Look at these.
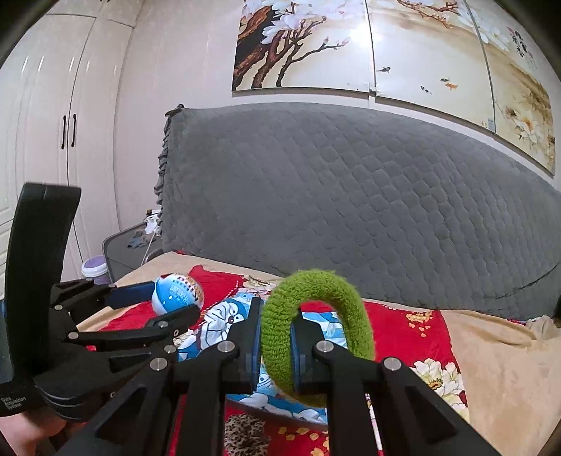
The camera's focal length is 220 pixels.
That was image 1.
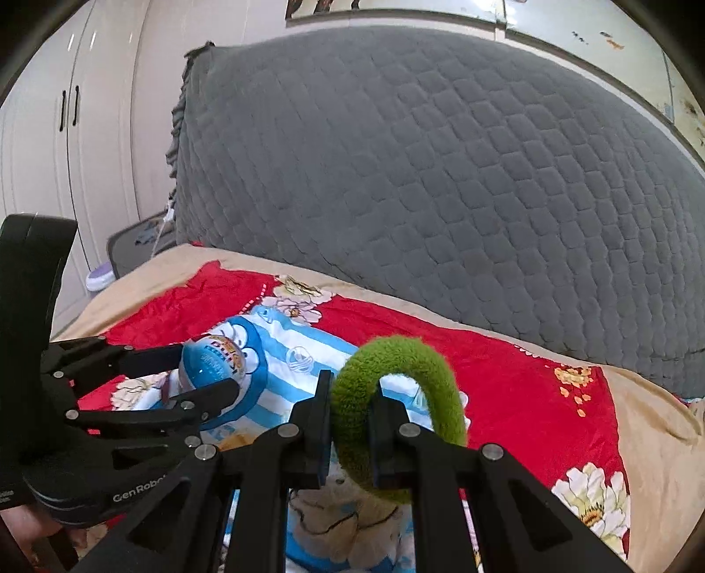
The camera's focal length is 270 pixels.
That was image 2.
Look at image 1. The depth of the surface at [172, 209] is 83.5 cm.
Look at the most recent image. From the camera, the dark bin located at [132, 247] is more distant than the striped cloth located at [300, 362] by 40.1 cm.
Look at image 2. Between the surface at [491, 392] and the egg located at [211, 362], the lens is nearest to the egg located at [211, 362].
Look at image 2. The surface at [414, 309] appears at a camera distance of 48.7 cm.
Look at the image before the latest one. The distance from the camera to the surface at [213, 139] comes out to 74.7 cm.
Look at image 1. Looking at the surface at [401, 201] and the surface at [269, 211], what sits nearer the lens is the surface at [401, 201].
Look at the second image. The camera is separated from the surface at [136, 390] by 25.7 cm.
